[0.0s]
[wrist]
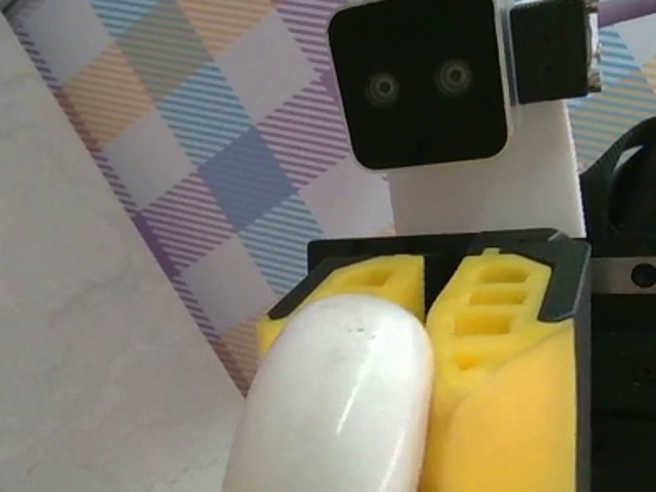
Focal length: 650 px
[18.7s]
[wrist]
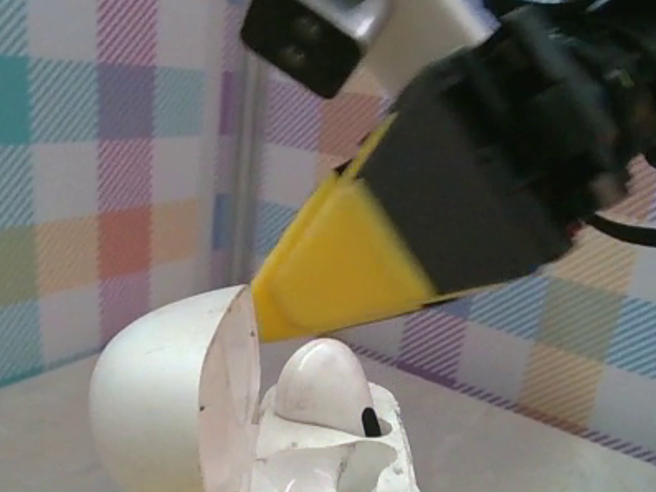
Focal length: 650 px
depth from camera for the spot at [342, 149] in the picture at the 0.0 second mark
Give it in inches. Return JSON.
{"answer_in": 28.3}
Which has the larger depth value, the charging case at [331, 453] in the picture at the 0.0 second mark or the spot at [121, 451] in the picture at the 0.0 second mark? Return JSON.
{"answer": "spot at [121, 451] in the picture at the 0.0 second mark"}
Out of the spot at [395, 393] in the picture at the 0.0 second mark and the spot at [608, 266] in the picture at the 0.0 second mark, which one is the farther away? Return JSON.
{"answer": "spot at [608, 266] in the picture at the 0.0 second mark"}
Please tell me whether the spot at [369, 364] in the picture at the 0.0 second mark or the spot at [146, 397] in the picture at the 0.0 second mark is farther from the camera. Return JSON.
{"answer": "spot at [146, 397] in the picture at the 0.0 second mark"}
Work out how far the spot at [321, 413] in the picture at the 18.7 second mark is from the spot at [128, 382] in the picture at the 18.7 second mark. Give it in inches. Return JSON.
{"answer_in": 1.1}
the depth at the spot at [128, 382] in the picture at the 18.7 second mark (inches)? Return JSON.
{"answer_in": 2.6}
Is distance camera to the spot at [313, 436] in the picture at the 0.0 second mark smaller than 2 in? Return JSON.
{"answer": false}
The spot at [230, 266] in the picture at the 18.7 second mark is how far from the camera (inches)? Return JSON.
{"answer_in": 40.5}
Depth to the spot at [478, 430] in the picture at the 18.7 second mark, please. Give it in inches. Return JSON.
{"answer_in": 28.5}
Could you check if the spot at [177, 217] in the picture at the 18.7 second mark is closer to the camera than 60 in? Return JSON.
{"answer": true}
